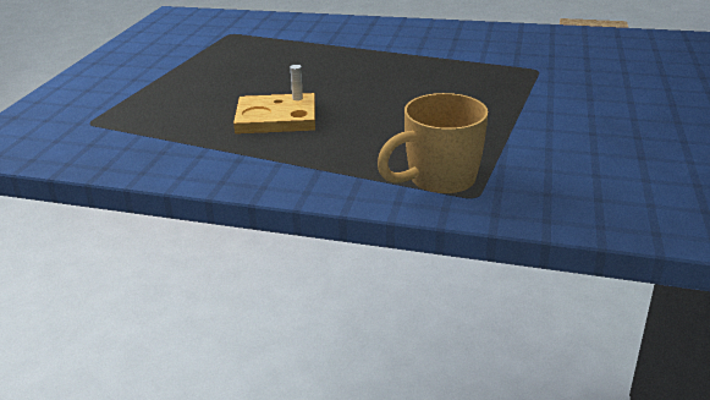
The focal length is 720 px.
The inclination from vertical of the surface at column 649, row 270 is 0°.
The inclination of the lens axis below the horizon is 33°.
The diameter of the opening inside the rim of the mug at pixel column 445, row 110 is 7.5 centimetres.
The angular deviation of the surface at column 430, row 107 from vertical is 2°.
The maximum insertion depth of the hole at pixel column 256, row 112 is 0.3 centimetres.
